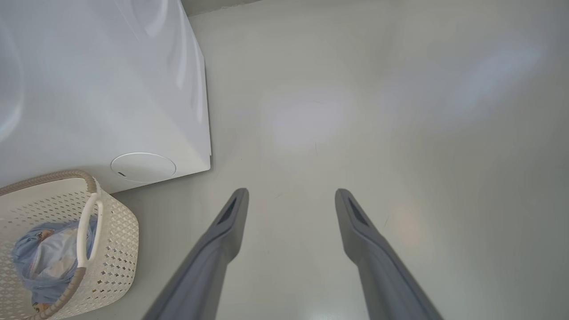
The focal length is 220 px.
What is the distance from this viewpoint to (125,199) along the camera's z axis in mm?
474

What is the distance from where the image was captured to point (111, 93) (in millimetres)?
269

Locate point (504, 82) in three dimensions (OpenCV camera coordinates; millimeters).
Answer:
(570, -196, 542)

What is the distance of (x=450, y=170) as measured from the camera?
436 millimetres

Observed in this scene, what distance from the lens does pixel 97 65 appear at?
23.6 centimetres

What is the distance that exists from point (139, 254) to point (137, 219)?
7.2 centimetres

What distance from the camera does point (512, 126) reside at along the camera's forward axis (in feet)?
1.547

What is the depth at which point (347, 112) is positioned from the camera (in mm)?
543

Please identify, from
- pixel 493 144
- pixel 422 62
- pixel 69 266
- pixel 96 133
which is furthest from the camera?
pixel 422 62

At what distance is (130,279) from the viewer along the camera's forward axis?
37.5 cm

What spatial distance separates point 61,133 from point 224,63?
48.5cm

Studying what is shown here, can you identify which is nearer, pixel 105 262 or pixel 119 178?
pixel 105 262

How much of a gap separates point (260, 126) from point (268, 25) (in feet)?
1.507

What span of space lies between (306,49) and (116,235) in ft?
2.214

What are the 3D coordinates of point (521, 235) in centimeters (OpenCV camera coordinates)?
(40.8, 13.2, 35.6)

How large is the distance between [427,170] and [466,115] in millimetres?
191

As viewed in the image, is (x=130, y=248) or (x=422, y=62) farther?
(x=422, y=62)

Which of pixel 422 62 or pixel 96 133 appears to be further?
pixel 422 62

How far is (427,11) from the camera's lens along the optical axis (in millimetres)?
739

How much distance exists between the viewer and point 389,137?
0.493m

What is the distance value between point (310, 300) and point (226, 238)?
35.1cm

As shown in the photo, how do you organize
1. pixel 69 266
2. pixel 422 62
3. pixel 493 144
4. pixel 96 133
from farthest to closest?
pixel 422 62 > pixel 493 144 > pixel 69 266 > pixel 96 133

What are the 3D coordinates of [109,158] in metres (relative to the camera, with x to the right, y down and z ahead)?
(-0.298, -0.001, 0.366)
